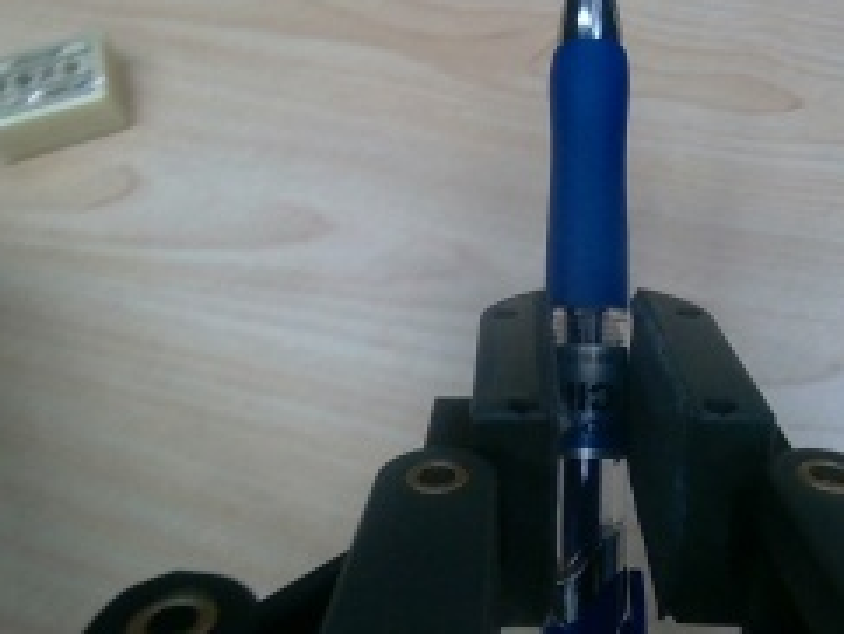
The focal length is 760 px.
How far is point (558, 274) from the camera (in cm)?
10.6
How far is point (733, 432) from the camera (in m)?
0.076
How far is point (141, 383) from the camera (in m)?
0.160
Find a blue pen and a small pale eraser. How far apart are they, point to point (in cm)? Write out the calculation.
Blue pen: at (579, 243), depth ≈ 10.4 cm
Small pale eraser: at (47, 106), depth ≈ 17.6 cm
Difference in the image plane ≈ 12.4 cm
Depth difference = 17.6 - 10.4 = 7.2 cm
Total distance = √(difference in the image plane² + depth difference²) = √(12.4² + 7.2²) = 14.3 cm
